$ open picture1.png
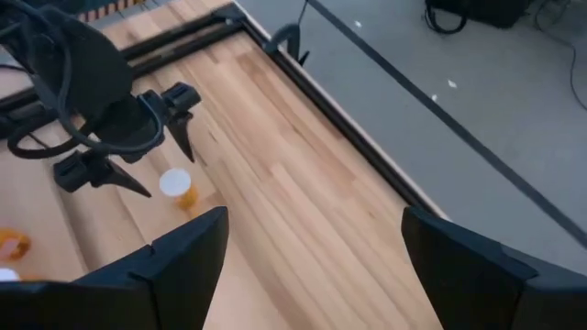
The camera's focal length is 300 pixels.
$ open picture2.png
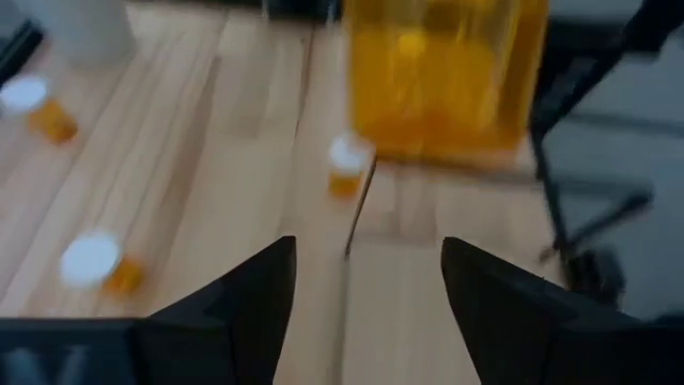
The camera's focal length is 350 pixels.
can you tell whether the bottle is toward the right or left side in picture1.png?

left

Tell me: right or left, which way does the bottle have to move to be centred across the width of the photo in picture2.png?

right

